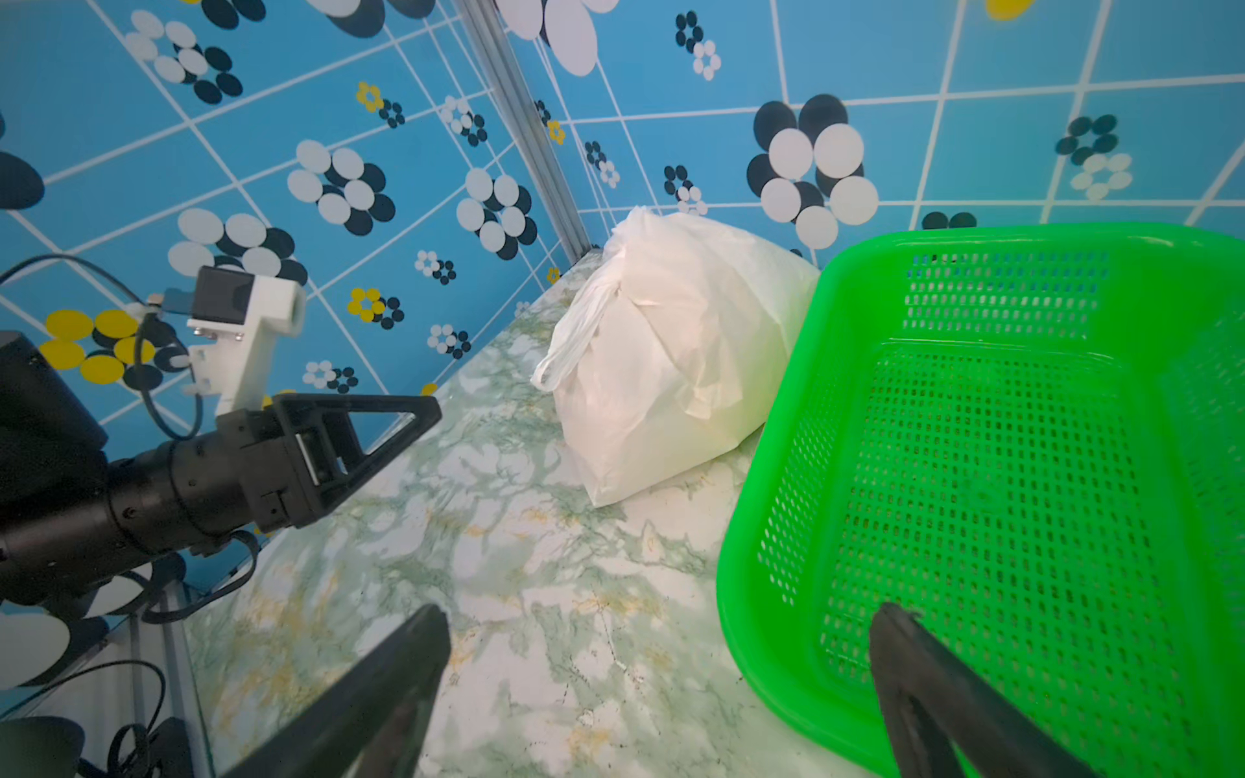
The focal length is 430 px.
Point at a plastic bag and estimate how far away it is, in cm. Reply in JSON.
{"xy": [663, 365], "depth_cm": 35.3}
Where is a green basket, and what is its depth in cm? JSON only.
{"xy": [996, 474], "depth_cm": 31.8}
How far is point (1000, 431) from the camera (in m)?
0.338
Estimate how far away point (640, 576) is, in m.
0.356
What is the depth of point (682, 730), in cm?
27.7
